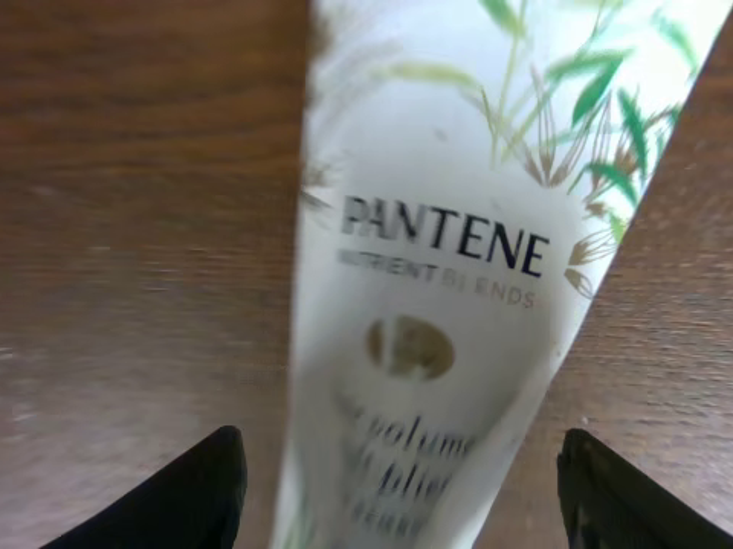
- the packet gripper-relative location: 5 mm to the right; 50 mm up; 29 mm forward
